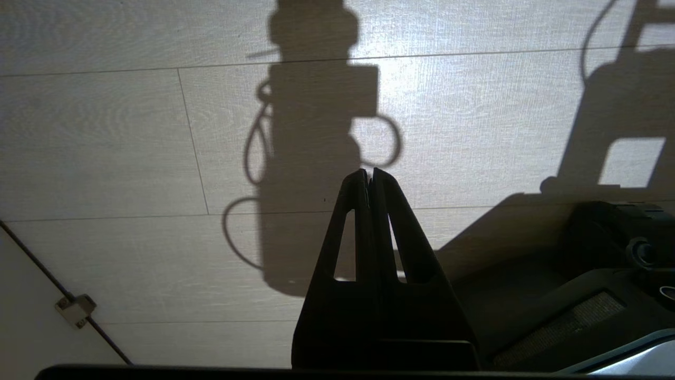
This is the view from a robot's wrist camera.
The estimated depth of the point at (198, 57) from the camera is 15.8 in.
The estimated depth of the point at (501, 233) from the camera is 18.9 in.
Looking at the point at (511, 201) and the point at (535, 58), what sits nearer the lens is the point at (535, 58).
